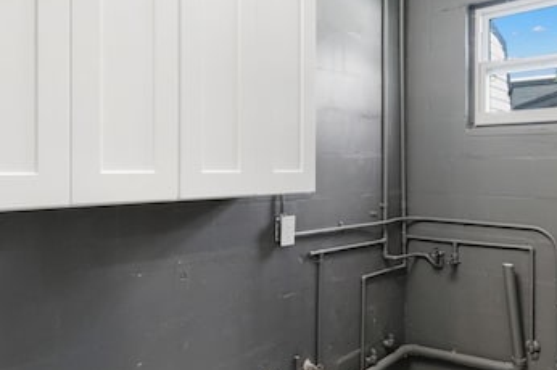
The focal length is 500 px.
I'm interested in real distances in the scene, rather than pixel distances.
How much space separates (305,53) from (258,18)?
246 millimetres

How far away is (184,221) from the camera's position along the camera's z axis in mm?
1737

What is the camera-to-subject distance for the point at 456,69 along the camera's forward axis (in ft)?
8.90

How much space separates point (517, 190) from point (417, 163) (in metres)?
0.53

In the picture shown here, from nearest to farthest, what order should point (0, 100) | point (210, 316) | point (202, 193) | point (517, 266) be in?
point (0, 100)
point (202, 193)
point (210, 316)
point (517, 266)

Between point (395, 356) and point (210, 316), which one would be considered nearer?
point (210, 316)

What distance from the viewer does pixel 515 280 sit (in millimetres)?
2542

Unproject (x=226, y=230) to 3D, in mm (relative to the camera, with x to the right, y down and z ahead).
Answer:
(-207, 174, 1893)

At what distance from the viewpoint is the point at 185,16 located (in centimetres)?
132

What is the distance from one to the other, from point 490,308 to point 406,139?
983 millimetres

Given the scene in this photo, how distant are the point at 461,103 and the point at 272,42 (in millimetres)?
1461

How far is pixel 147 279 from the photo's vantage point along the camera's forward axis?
162cm

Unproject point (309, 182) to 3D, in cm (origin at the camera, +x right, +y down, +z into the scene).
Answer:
(10, -1, 179)

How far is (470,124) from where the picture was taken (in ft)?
8.83

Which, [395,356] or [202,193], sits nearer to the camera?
[202,193]

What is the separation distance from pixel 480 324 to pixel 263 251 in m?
1.32

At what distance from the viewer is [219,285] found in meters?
1.87

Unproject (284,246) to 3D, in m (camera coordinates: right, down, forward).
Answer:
(0.02, 0.26, 2.16)

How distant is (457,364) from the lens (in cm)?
274

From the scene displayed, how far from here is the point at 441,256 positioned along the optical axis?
9.15 ft

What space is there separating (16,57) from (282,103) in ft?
2.89

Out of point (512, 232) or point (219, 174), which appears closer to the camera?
point (219, 174)

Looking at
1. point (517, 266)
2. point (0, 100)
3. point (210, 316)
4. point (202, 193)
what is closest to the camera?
point (0, 100)
